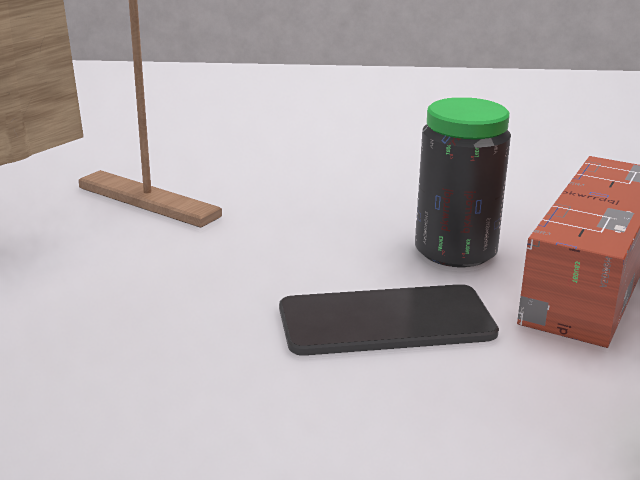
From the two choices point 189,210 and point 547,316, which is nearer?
point 547,316

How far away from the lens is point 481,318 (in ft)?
2.224

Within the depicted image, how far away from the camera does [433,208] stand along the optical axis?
75.0 cm

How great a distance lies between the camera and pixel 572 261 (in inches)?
25.37

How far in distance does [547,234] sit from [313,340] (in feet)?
0.613

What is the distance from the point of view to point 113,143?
1.027m

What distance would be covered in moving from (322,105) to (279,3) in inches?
112.39

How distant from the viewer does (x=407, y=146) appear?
1032 mm

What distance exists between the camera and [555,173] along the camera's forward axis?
964 mm

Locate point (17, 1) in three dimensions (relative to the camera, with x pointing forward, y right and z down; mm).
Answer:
(684, -229, -180)

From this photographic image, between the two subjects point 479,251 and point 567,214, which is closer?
point 567,214

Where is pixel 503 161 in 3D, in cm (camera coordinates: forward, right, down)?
(73.4, 14.9, -6.4)

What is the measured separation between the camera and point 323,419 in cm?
57.9

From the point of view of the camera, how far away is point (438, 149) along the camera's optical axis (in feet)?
2.384

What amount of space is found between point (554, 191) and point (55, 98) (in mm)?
494

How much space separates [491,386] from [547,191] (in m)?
0.359

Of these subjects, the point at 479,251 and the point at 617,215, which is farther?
the point at 479,251

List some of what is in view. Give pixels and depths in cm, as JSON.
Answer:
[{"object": "phone", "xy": [385, 319], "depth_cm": 67.5}, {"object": "box", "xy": [585, 255], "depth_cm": 63.8}]
